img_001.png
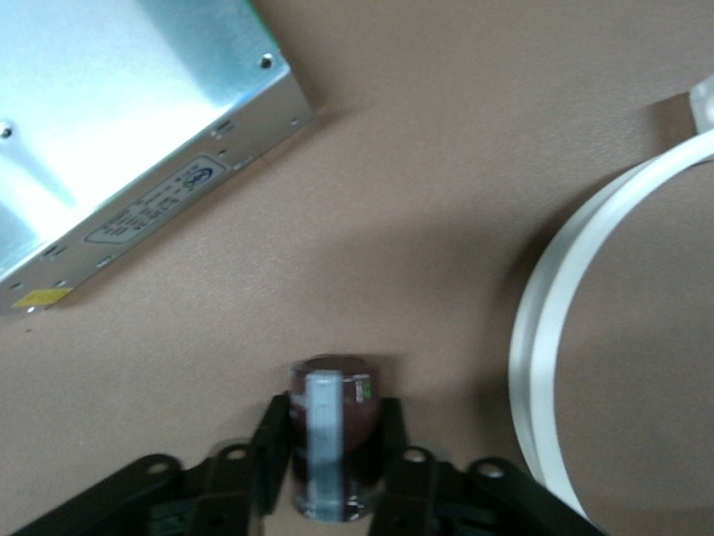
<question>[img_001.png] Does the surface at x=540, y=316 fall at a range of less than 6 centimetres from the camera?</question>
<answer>Nope</answer>
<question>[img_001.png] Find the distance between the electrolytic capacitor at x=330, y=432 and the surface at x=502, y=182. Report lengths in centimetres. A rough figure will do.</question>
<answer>Approx. 10 centimetres</answer>
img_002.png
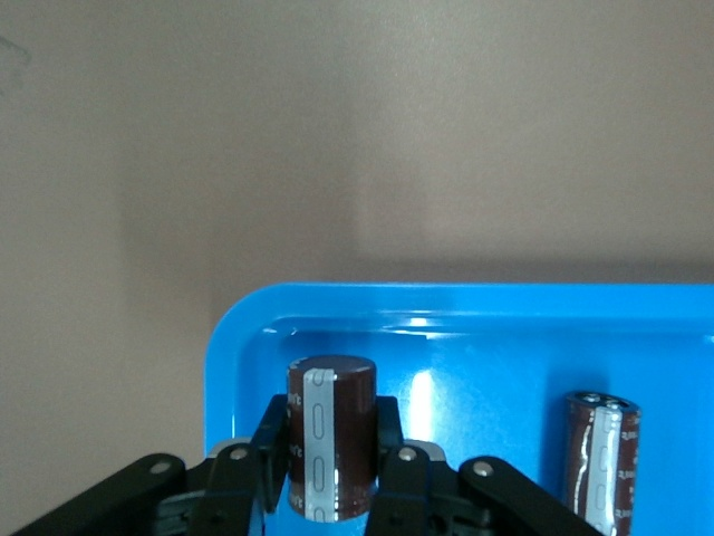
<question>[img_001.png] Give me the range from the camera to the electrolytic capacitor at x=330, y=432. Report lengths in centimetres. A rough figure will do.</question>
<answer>Approx. 13 centimetres</answer>
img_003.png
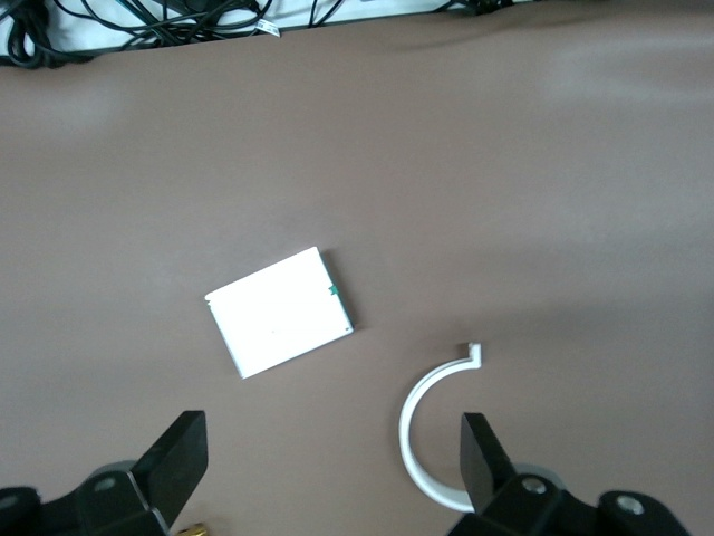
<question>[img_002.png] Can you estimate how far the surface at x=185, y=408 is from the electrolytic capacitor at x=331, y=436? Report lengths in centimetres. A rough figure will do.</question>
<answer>Approx. 11 centimetres</answer>
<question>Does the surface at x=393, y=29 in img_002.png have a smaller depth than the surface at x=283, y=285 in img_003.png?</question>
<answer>Yep</answer>
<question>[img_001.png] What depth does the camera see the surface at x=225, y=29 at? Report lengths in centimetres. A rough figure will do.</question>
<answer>Approx. 12 centimetres</answer>
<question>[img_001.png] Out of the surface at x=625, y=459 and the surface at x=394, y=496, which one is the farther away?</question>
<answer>The surface at x=625, y=459</answer>
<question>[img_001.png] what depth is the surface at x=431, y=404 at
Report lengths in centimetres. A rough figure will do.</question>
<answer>Approx. 16 centimetres</answer>
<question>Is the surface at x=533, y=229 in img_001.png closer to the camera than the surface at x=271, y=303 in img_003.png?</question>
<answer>Yep</answer>
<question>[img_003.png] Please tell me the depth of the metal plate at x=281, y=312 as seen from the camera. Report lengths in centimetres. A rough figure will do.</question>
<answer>Approx. 46 centimetres</answer>
